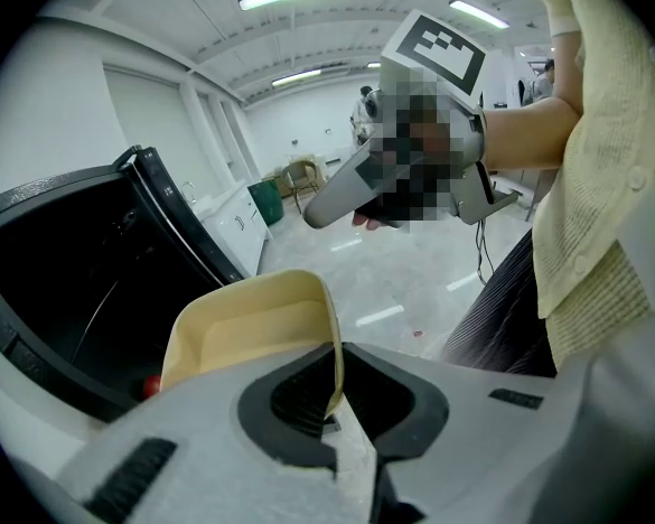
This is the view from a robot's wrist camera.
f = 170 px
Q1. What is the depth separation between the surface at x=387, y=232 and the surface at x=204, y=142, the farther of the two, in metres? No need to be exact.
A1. 0.4

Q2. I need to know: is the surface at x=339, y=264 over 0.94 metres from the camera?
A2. Yes.

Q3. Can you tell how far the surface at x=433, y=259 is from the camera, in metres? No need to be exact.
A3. 1.1

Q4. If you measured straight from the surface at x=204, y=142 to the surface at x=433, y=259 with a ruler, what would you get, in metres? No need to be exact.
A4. 3.3

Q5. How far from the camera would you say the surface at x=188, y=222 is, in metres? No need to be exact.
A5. 0.3

